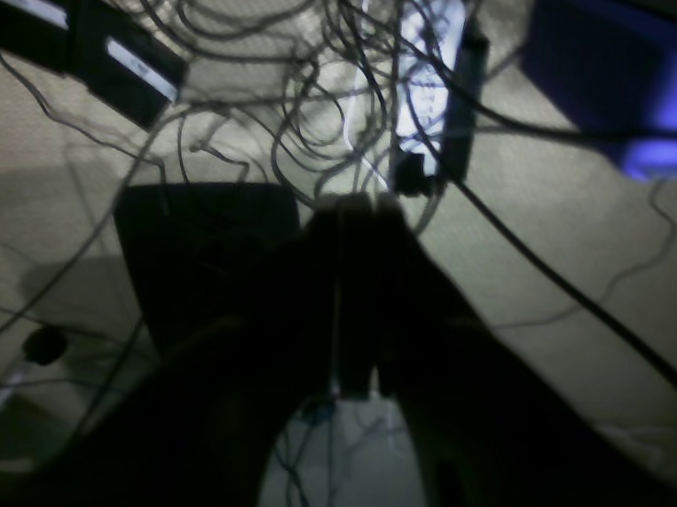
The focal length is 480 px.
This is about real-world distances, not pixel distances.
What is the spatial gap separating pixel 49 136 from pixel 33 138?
0.021 m

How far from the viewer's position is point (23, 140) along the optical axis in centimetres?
59.9

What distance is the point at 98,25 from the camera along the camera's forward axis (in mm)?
526

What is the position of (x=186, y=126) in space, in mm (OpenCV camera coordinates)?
(-180, -152, 584)

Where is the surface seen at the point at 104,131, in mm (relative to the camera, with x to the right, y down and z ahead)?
(-282, -147, 592)

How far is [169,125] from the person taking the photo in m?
0.584

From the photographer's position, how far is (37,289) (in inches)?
28.80

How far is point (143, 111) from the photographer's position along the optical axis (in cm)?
57.7

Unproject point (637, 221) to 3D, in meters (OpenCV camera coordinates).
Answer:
(0.387, -0.042, 0.606)

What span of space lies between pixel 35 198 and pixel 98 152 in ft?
0.400

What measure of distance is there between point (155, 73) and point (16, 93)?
6.57 inches

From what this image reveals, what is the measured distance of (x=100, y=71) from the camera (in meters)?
0.554

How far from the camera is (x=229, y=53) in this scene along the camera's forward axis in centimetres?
53.7

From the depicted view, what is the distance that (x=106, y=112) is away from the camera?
0.579 meters

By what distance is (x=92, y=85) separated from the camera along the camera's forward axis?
0.563 meters
